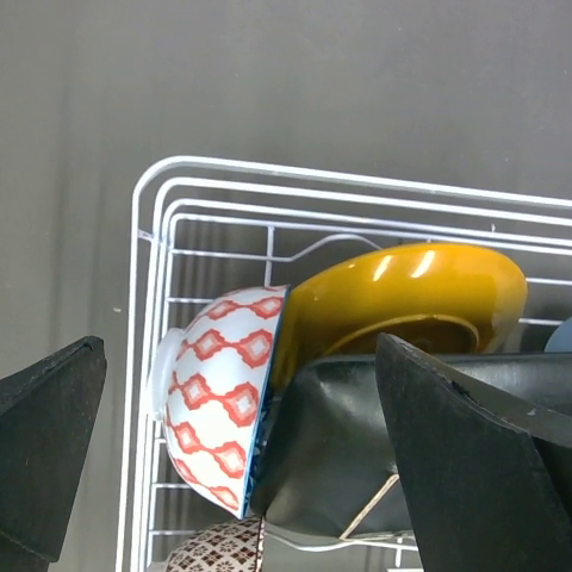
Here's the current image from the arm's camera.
In the picture, would the yellow dish located at [452, 298] be moved right or left to get to the white bowl located at [211, 368]? Left
Is 2 cm forward too short, in the sense that the gripper's fingertips would stop short of the yellow dish located at [452, 298]? Yep
